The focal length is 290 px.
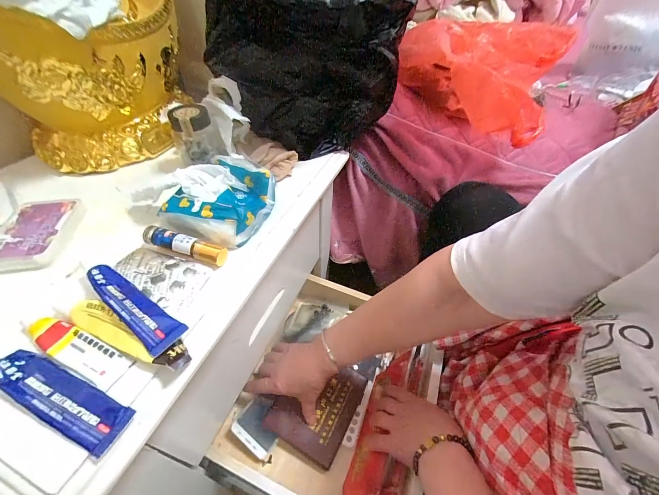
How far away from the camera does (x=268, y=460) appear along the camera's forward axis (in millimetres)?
448

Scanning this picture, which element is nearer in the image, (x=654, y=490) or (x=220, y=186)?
(x=654, y=490)

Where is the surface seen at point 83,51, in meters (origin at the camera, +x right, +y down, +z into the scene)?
(-0.254, -0.203, 0.303)

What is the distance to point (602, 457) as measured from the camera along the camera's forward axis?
0.173 meters

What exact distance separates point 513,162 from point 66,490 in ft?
2.063

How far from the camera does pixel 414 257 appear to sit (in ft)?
1.961

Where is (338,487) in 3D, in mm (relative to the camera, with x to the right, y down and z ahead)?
(12, 342, 419)

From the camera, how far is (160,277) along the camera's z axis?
263mm

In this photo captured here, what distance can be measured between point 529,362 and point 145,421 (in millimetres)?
368

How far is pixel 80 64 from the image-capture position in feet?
1.019

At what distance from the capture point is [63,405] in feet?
0.627

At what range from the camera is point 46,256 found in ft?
0.895

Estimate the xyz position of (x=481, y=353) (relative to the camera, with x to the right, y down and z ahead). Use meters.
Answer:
(0.202, 0.140, 0.391)

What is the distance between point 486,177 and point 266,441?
54.5cm

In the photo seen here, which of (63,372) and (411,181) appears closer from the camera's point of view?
(63,372)

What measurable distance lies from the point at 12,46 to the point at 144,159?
15.3 centimetres

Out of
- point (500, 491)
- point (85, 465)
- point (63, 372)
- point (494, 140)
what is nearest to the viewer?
point (85, 465)

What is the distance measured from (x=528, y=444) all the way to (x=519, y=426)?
14mm

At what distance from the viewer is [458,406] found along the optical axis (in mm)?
358

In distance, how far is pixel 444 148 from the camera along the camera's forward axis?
49.6cm

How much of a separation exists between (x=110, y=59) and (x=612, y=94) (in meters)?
0.952

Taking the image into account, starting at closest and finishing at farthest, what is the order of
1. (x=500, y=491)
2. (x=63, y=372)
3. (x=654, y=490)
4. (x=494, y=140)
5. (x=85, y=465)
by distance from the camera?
(x=654, y=490) < (x=85, y=465) < (x=63, y=372) < (x=500, y=491) < (x=494, y=140)

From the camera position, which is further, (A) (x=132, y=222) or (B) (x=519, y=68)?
(B) (x=519, y=68)
